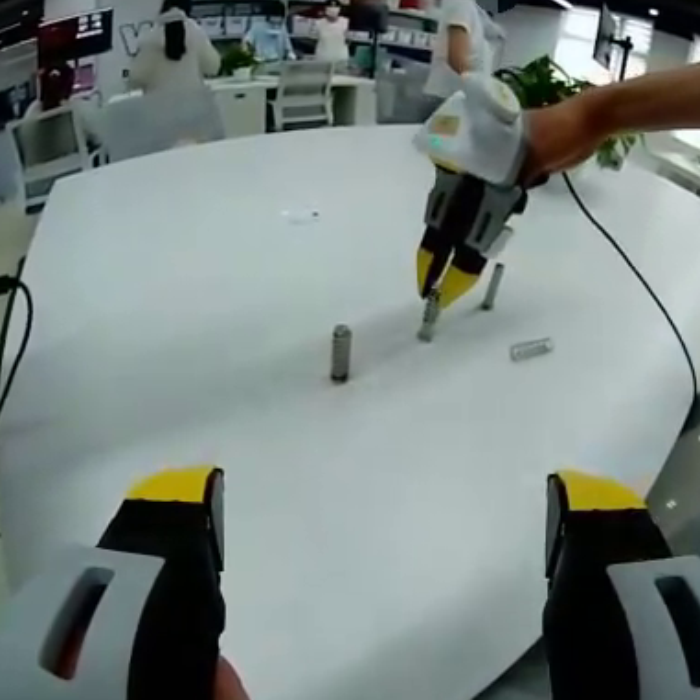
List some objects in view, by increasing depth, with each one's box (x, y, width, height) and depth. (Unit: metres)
- green potted plant: [496, 55, 142, 114], 0.779 m
- white office chair: [97, 86, 129, 76], 0.948 m
- computer monitor: [593, 6, 24, 67], 1.685 m
- white desk: [108, 75, 270, 63], 2.507 m
- white office chair: [272, 61, 62, 69], 2.783 m
- green potted plant: [220, 42, 37, 35], 2.909 m

